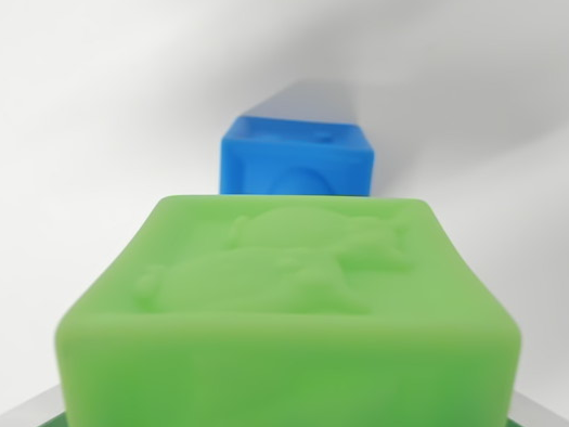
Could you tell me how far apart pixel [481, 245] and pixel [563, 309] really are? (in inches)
2.1
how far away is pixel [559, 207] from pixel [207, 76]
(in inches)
6.6
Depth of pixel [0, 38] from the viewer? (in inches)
9.1
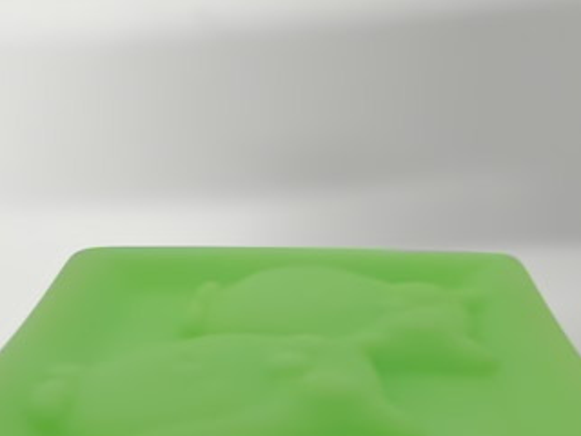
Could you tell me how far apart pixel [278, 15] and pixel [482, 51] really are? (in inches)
2.1
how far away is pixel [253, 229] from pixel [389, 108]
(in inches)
2.0
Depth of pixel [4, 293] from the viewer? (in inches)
10.3
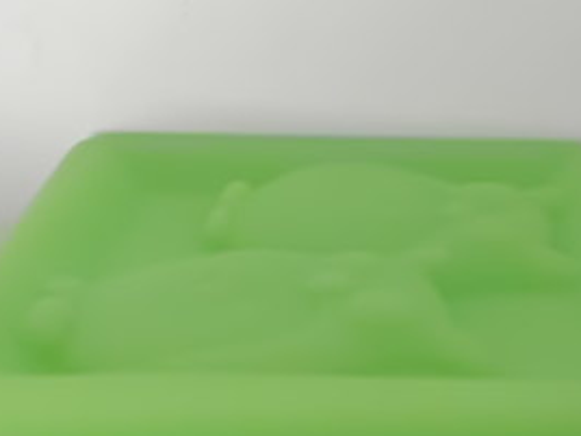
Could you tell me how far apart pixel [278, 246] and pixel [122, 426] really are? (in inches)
1.0
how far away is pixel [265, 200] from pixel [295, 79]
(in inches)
0.8
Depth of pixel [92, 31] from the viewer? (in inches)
4.2
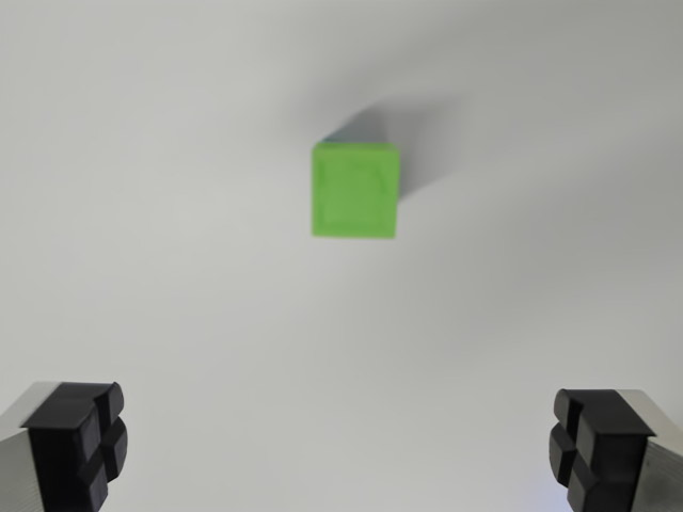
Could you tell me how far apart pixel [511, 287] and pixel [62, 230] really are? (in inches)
14.9
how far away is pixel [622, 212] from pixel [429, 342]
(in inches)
7.5
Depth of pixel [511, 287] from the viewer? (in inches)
18.2
